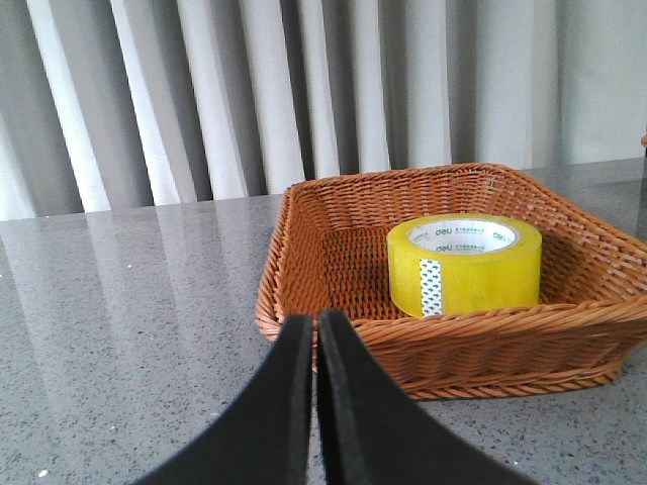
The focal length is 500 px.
Prompt: what is distance between the surface at x=190, y=372 and the surface at x=566, y=356
[A] 11.9 cm
[B] 23.3 cm
[C] 6.1 cm
[D] 45.7 cm
Response: B

Prompt: what is distance between the surface at x=631, y=253 and the surface at x=95, y=81
[A] 45.3 cm
[B] 173.7 cm
[C] 111.0 cm
[D] 70.9 cm
Response: D

Prompt: what is distance between the surface at x=238, y=190 and the surface at x=314, y=455
[A] 91.6 cm
[B] 152.6 cm
[C] 55.0 cm
[D] 33.0 cm
Response: C

